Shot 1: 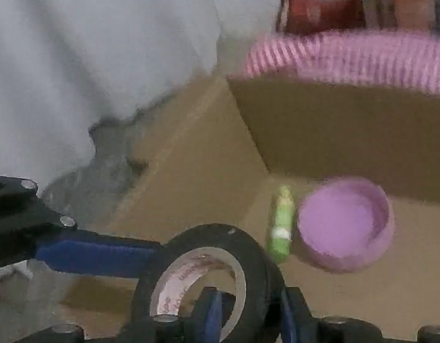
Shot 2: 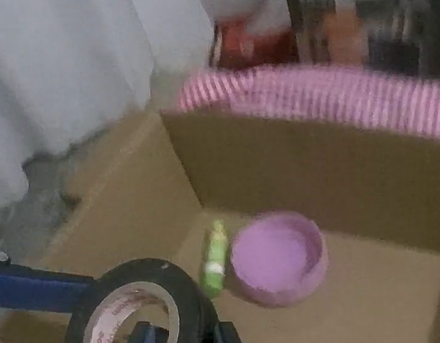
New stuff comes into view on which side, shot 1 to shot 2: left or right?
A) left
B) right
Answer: B)
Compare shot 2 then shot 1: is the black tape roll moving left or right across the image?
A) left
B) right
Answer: B)
